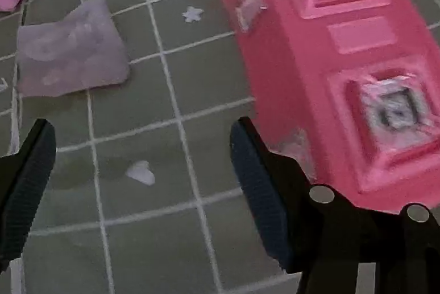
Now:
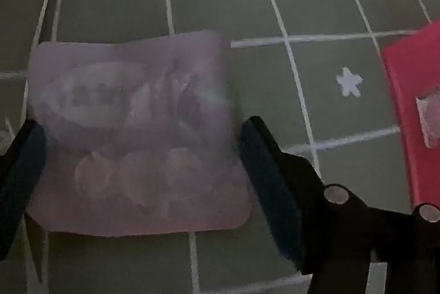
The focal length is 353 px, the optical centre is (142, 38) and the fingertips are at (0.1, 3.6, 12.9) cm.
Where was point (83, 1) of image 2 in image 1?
[39, 12]
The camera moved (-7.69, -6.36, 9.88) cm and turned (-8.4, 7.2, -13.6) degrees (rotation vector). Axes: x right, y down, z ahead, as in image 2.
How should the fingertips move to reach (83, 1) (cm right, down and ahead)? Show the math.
Match in image 1: (39, 12)
Lens distortion: small
Without the rotation = (39, 12) rotated by (8.4, -7.2, 13.6) degrees = (2, -74)
Shift in x = 2 - 83 = -81 px
Pixels from centre = 2 - 142 = -140 px
Depth = (focal length × move right - pixels from centre × move ahead) / shift = (353 × (-7.69) - (-140) × 9.88) / (-81) = (-2714.57 - (-1383.2)) / (-81) = -1331.37 / (-81) = 16.4 cm
Right of the camera = (x - centre x) × depth / focal length = (83 - 142) × 16.4 / 353 = -2.7 cm
Down from the camera = (y - centre y) × depth / focal length = (1 - 38) × 16.4 / 353 = -1.7 cm
Offset = (right, down, depth) - fingertips = (-2.7, -1.7, 16.4) - (0.1, 3.6, 12.9) = (-2.8, -5.3, 3.5) cm
Between the fingers? no
